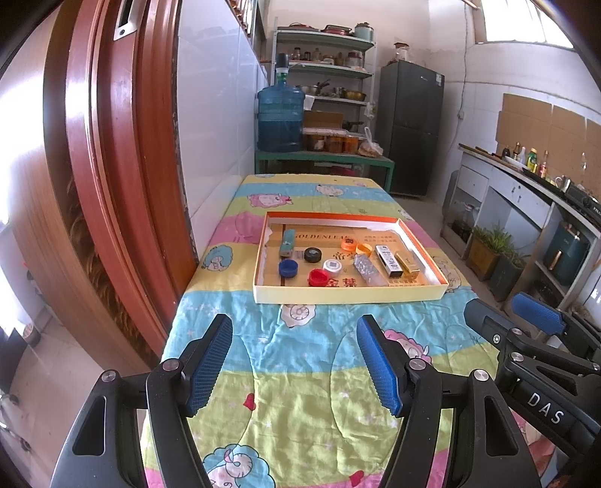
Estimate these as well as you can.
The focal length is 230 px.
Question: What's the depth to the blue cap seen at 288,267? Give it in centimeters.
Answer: Roughly 36.8 centimeters from the viewpoint.

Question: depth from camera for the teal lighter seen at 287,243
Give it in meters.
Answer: It's roughly 0.407 meters from the lens.

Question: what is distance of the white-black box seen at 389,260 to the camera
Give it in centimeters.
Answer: That's 38.6 centimeters.

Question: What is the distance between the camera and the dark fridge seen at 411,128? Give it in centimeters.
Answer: Estimated at 184.5 centimeters.

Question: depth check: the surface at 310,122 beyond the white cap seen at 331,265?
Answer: yep

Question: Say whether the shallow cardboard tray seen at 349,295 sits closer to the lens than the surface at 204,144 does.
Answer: yep

